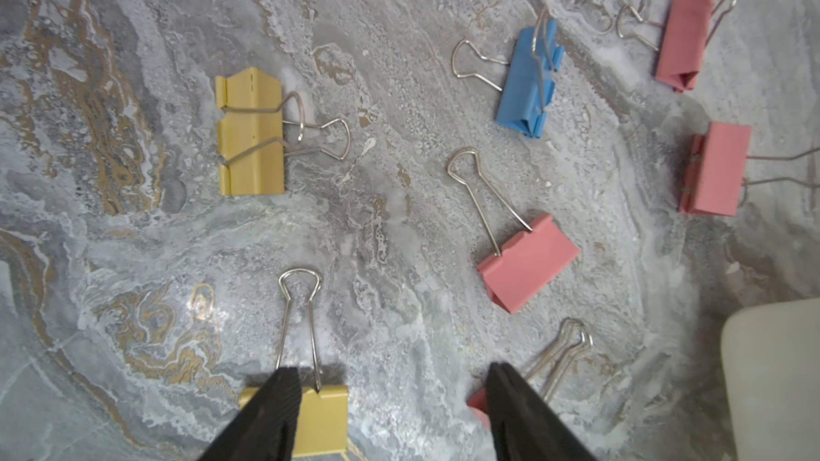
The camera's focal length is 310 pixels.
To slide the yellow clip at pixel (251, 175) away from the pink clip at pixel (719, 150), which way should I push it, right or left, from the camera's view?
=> left
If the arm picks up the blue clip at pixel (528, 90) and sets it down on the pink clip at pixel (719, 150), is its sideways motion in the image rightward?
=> yes
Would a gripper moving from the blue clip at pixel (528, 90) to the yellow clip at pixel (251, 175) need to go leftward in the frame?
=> yes
